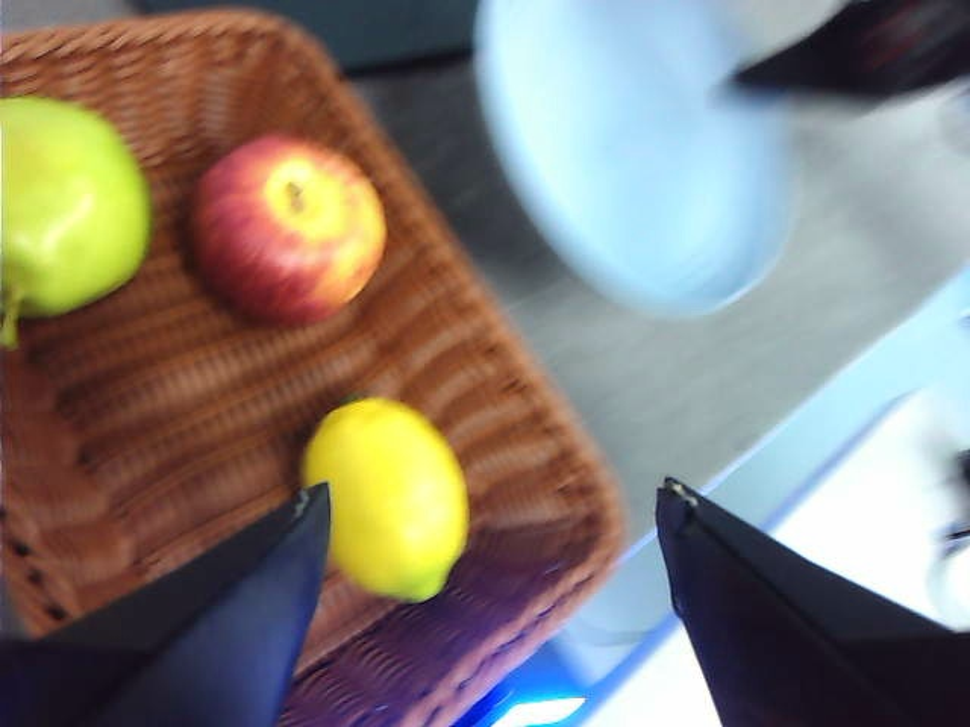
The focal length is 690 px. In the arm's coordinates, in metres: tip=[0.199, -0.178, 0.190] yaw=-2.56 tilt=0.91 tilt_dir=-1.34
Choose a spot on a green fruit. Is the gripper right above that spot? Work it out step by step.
Green fruit: at (76, 188)
Where the gripper would land: (324, 618)
Gap right in the image ≈ -0.109 m
Gap up in the image ≈ 0.122 m
Image right, in the arm's axes = (cos(yaw), sin(yaw)) = (cos(-2.56), sin(-2.56)) = (-0.836, -0.549)
Image up, in the arm's axes = (-sin(yaw), cos(yaw)) = (0.549, -0.836)
Move = gap right × image right + gap up × image up = -0.109 × (-0.836, -0.549) + 0.122 × (0.549, -0.836) = (0.158, -0.042) m
Goal = tip + move = (0.199, -0.178) + (0.158, -0.042) = (0.357, -0.220) m
Distance to move = √(0.158² + (-0.042)²) = 0.163 m
Lined up (within 0.02 m)? 0.163 ≥ 0.02, so no
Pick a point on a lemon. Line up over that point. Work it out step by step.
Lemon: at (388, 465)
Where the gripper would land: (324, 618)
Gap right in the image ≈ 0.008 m
Gap up in the image ≈ 0.046 m
Image right, in the arm's axes = (cos(yaw), sin(yaw)) = (cos(-2.56), sin(-2.56)) = (-0.836, -0.549)
Image up, in the arm's axes = (-sin(yaw), cos(yaw)) = (0.549, -0.836)
Move = gap right × image right + gap up × image up = 0.008 × (-0.836, -0.549) + 0.046 × (0.549, -0.836) = (0.019, -0.043) m
Goal = tip + move = (0.199, -0.178) + (0.019, -0.043) = (0.218, -0.221) m
Distance to move = √(0.019² + (-0.043)²) = 0.047 m
Lined up already (within 0.02 m)? 0.047 ≥ 0.02, so no
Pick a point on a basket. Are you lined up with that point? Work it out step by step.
Basket: at (159, 412)
Where the gripper would land: (324, 618)
Gap right in the image ≈ -0.075 m
Gap up in the image ≈ 0.074 m
Image right, in the arm's axes = (cos(yaw), sin(yaw)) = (cos(-2.56), sin(-2.56)) = (-0.836, -0.549)
Image up, in the arm's axes = (-sin(yaw), cos(yaw)) = (0.549, -0.836)
Move = gap right × image right + gap up × image up = -0.075 × (-0.836, -0.549) + 0.074 × (0.549, -0.836) = (0.103, -0.021) m
Goal = tip + move = (0.199, -0.178) + (0.103, -0.021) = (0.302, -0.199) m
Distance to move = √(0.103² + (-0.021)²) = 0.105 m
Lined up (within 0.02 m)? 0.105 ≥ 0.02, so no
